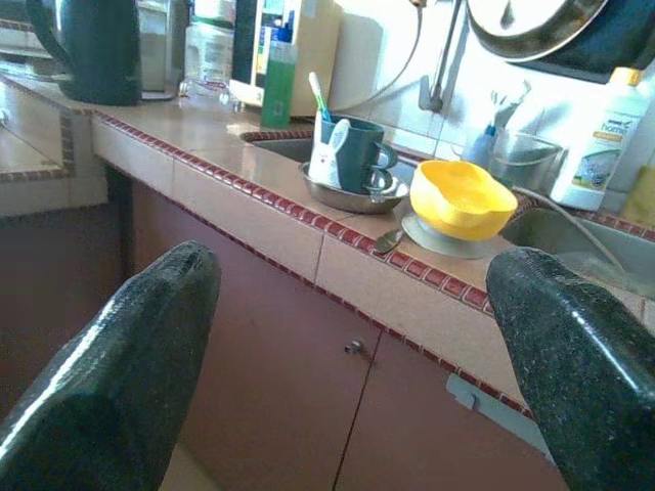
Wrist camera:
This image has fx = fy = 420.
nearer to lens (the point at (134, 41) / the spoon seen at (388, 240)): the spoon seen at (388, 240)
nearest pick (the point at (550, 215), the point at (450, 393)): the point at (450, 393)
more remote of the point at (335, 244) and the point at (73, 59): the point at (73, 59)
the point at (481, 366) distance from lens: 345mm
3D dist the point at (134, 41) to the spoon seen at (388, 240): 697mm
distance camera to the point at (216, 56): 1059mm
